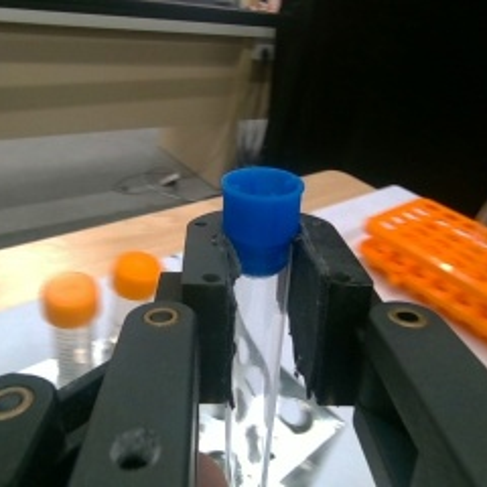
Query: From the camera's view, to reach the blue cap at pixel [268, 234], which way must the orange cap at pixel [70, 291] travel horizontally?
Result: Right.
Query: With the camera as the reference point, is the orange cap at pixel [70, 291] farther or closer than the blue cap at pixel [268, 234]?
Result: Farther.
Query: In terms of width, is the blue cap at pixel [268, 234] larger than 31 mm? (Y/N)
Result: N.
